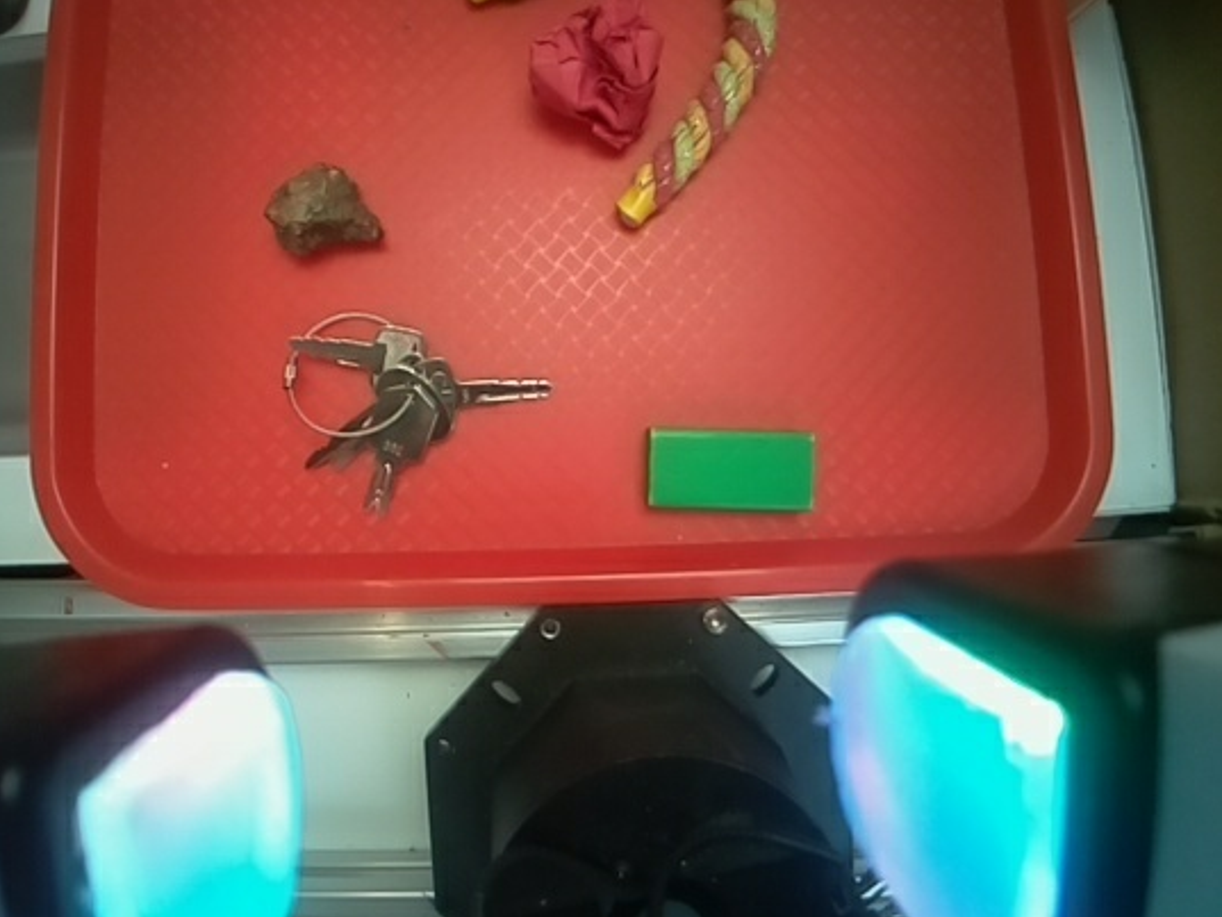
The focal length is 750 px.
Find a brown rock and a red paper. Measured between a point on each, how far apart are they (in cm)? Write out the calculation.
Brown rock: at (321, 210), depth ≈ 26.5 cm
Red paper: at (599, 64), depth ≈ 26.3 cm
Gap across the image ≈ 11.1 cm
Depth gap = 26.5 − 26.3 = 0.2 cm
Distance = √(gap across the image² + depth gap²) = √(11.1² + 0.2²) = 11.1 cm
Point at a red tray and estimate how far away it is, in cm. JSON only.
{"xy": [954, 303], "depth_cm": 29.0}
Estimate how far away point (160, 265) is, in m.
0.29
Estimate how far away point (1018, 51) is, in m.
0.29
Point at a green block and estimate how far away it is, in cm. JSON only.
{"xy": [731, 469], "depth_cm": 27.7}
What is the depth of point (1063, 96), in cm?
28.3
